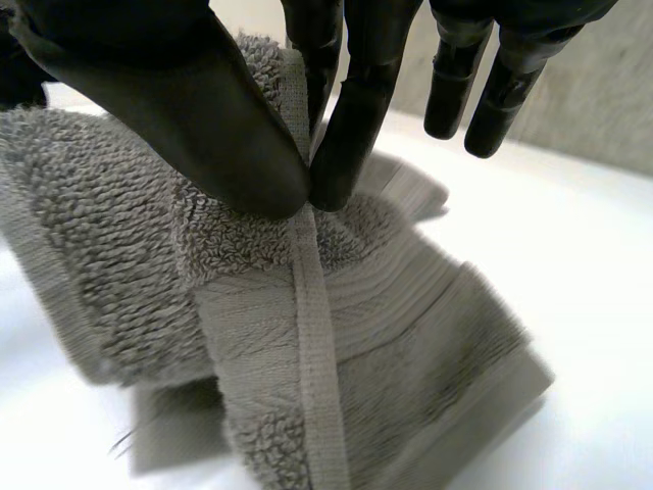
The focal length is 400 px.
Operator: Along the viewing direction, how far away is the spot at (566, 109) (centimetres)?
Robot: 61.1 centimetres
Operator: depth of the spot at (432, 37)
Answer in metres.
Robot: 0.714 metres
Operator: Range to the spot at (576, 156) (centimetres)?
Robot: 62.3 centimetres
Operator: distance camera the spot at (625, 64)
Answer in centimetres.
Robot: 54.7 centimetres
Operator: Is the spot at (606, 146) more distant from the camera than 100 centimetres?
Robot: no
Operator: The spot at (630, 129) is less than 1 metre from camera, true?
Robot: yes
